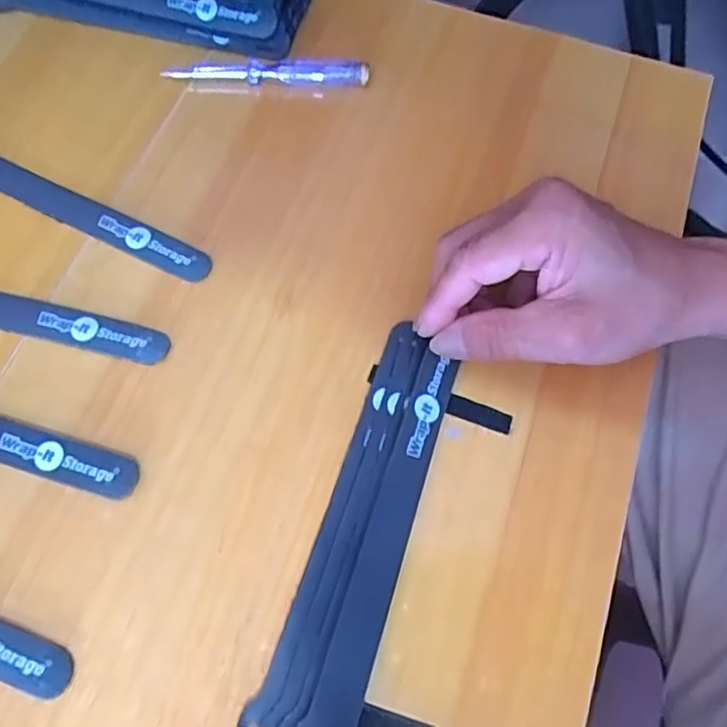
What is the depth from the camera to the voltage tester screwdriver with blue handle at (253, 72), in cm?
37.1
